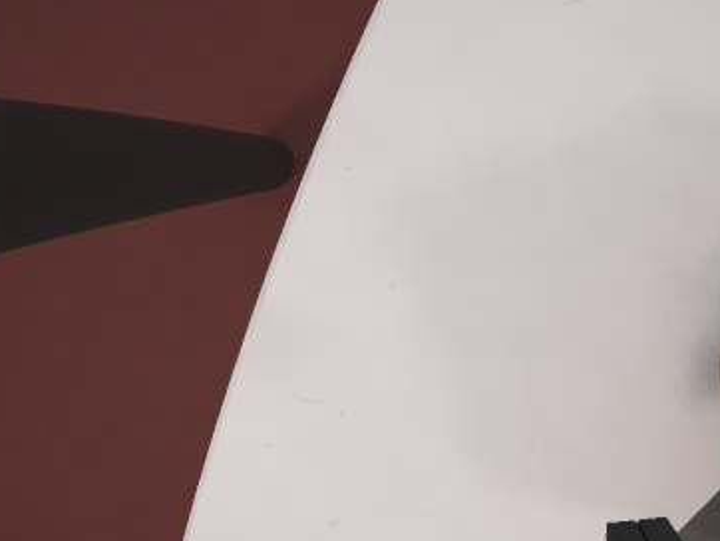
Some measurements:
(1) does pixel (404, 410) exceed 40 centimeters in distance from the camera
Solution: No
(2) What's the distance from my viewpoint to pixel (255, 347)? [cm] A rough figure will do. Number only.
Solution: 18
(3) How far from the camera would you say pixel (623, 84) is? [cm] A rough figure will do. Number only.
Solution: 16
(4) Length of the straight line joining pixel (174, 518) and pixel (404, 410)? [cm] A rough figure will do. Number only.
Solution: 118
